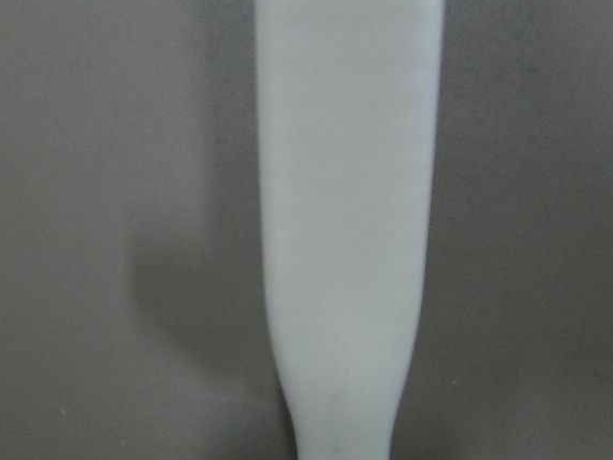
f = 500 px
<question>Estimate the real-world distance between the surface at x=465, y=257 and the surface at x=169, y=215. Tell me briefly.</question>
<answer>Looks like 10.8 centimetres.</answer>
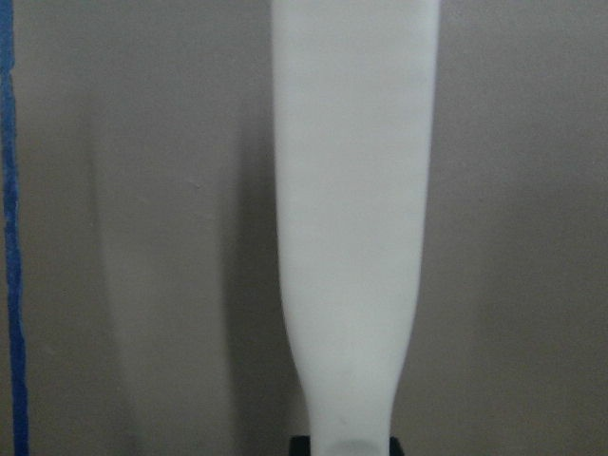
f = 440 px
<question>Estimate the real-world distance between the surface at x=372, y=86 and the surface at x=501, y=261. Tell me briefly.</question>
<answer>Looks like 18.8 centimetres.</answer>
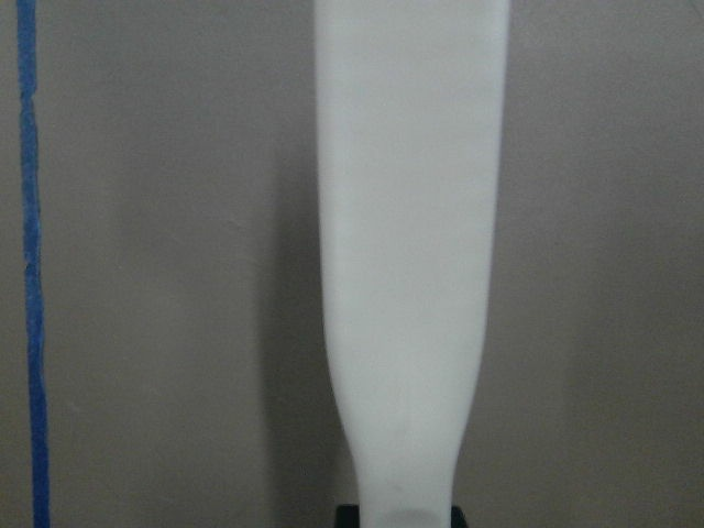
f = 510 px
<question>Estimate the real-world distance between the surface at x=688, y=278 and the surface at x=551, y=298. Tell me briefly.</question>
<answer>Looks like 6.9 centimetres.</answer>
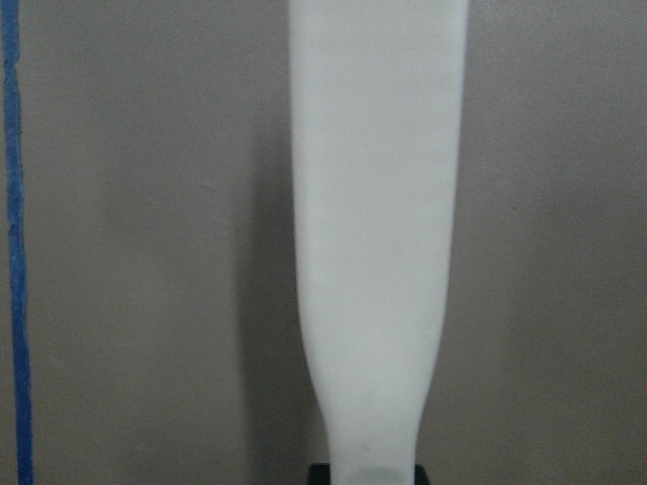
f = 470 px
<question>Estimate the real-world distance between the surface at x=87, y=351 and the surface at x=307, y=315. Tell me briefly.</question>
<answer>Looks like 20.7 centimetres.</answer>
